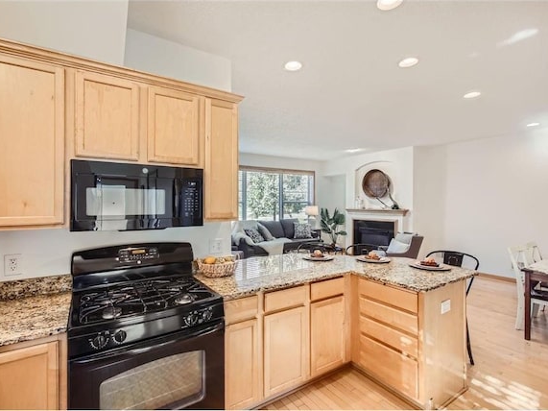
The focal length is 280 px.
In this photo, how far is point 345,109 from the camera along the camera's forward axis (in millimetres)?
3844

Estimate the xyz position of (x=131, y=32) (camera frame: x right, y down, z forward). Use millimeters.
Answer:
(-1061, -1291, 2053)

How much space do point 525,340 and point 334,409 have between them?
8.13 ft

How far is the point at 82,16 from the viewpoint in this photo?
1.63 meters

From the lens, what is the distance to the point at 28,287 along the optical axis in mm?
1635

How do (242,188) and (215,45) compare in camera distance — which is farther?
(242,188)

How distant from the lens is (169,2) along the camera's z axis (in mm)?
1718

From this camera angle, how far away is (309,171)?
868 cm

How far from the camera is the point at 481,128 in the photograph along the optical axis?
481cm

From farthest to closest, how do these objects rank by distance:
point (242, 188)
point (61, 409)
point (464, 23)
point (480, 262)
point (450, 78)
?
point (242, 188) → point (480, 262) → point (450, 78) → point (464, 23) → point (61, 409)

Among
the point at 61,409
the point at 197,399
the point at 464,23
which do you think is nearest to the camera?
the point at 61,409

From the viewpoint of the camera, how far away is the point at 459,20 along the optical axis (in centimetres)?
193

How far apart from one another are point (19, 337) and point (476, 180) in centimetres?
698

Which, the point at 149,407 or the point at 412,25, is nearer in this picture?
the point at 149,407

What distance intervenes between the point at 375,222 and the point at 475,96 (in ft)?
13.4

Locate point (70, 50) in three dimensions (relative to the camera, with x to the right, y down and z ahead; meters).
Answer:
(-1.27, -0.96, 1.70)

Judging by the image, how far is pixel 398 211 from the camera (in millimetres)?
6333

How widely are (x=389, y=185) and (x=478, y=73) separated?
13.8ft

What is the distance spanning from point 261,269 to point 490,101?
3467 millimetres

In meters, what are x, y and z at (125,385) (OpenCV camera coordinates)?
(-0.74, 0.90, 1.37)

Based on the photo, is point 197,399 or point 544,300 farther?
point 544,300

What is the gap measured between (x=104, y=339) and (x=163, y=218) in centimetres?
74

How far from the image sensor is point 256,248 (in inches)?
242
